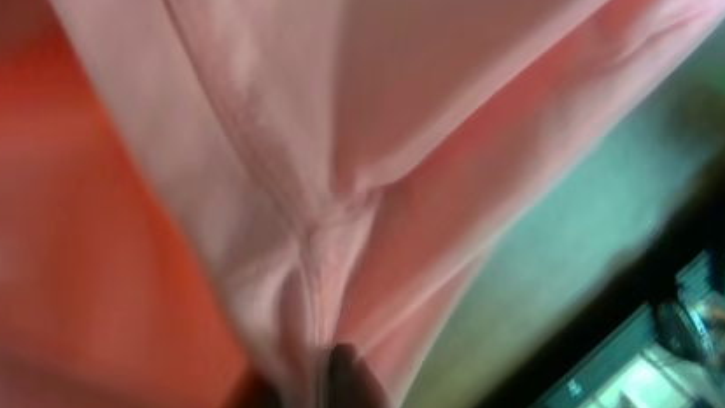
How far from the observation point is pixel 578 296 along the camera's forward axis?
325 millimetres

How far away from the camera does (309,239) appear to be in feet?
0.612

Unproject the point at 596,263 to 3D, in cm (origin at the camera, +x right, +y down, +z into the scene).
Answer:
(12.3, 3.1, 31.5)

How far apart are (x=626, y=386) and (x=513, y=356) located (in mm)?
91

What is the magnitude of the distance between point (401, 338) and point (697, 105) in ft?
0.595

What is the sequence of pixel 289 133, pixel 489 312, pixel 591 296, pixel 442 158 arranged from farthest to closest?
pixel 591 296
pixel 489 312
pixel 442 158
pixel 289 133

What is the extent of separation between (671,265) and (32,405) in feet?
1.088

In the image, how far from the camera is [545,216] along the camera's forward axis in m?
0.264

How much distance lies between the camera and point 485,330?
0.952 ft

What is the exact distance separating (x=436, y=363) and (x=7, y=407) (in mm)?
184

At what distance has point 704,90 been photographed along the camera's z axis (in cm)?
28.0

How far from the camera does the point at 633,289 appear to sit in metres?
0.347

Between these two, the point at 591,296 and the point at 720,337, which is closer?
the point at 591,296

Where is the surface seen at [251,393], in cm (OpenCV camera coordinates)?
(-1.5, 2.5, 7.5)

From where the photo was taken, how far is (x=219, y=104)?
0.517ft

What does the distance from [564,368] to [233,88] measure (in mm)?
264

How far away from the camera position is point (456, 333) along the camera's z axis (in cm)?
27.7

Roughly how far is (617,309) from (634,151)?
0.111 metres

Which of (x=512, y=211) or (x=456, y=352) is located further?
(x=456, y=352)

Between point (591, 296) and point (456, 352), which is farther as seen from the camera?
point (591, 296)

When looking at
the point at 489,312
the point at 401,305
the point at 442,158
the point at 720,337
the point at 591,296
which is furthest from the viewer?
the point at 720,337

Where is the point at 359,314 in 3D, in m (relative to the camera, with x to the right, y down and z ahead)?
(-0.002, 0.042, 0.222)

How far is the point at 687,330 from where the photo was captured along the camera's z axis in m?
0.353
